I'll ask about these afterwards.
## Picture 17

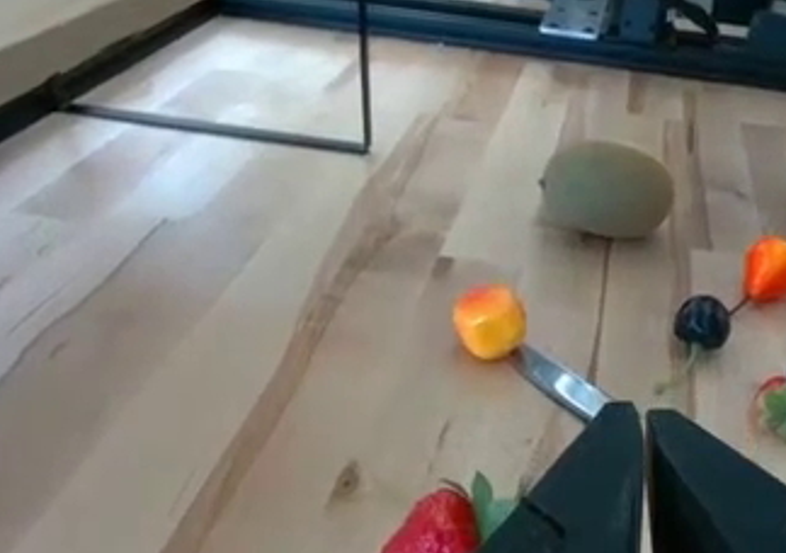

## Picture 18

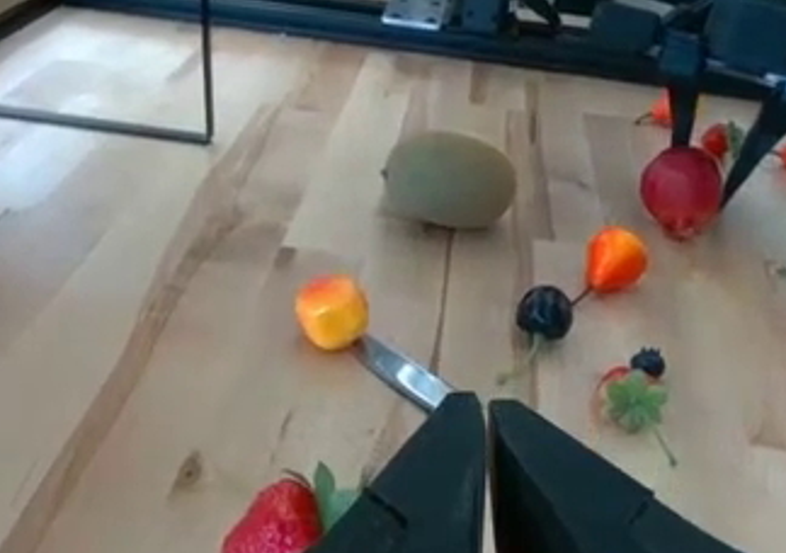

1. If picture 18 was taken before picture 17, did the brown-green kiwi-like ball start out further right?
No.
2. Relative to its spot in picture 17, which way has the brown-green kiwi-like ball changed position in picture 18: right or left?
Left.
